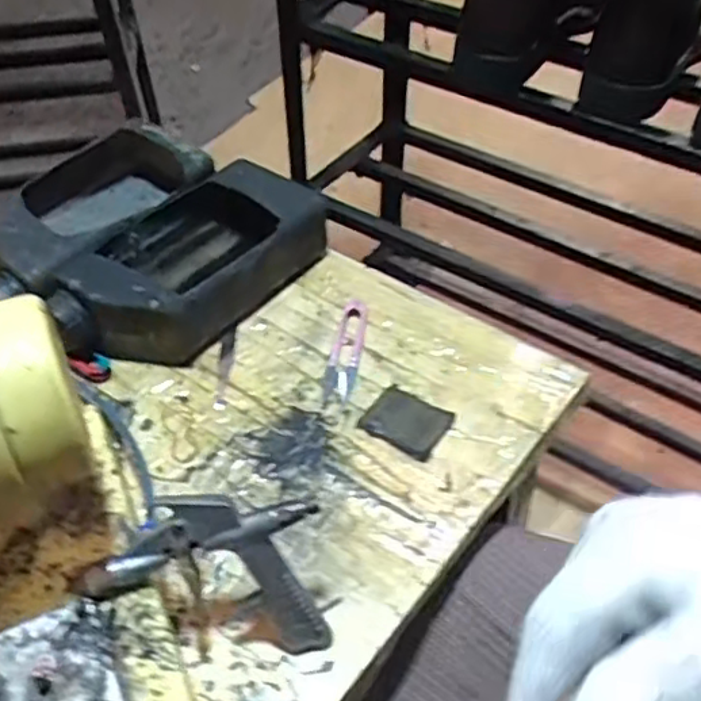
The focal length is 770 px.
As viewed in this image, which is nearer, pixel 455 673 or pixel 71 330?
pixel 455 673

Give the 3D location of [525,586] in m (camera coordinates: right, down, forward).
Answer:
(0.114, 0.154, 0.500)

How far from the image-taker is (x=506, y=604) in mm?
491

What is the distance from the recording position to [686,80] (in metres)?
0.712

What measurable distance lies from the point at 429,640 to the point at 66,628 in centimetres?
23.5

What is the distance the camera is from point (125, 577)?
1.297ft

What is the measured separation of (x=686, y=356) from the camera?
0.798 metres

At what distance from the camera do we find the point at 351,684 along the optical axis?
1.382ft

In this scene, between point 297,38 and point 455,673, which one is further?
point 297,38

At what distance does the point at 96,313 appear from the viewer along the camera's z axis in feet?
1.868

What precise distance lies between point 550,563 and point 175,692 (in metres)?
0.262

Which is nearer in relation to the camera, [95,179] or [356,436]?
[356,436]

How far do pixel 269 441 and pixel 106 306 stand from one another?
15.5 centimetres

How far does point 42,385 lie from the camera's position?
324 mm

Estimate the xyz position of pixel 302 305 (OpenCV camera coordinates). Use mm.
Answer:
(-40, -38, 642)

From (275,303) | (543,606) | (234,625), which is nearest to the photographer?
(543,606)

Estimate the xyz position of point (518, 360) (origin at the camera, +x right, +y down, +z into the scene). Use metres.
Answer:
(0.129, 0.008, 0.589)

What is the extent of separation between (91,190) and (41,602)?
44.1cm

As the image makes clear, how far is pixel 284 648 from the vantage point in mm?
435

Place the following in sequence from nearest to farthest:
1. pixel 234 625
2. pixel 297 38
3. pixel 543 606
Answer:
pixel 543 606 → pixel 234 625 → pixel 297 38

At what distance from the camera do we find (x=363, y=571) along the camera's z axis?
469 millimetres

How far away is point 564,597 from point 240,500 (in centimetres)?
29.3

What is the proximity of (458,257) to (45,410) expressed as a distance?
66.1 cm
